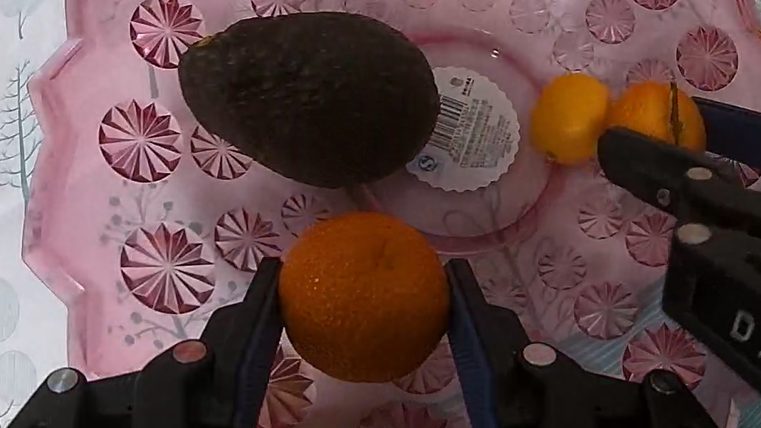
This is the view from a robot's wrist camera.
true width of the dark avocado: 5.1cm
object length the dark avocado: 8.0cm
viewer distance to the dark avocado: 11.5cm
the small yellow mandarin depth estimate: 14.1cm
